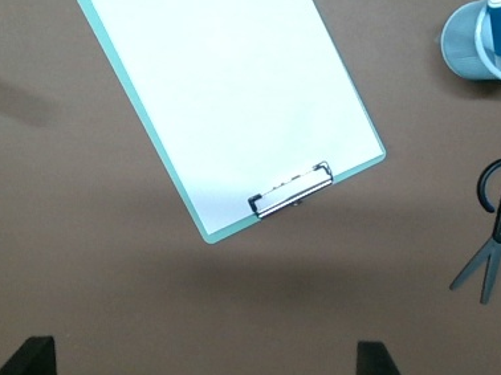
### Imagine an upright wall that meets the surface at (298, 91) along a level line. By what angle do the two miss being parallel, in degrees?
90

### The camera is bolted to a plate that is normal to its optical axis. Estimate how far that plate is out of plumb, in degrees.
80

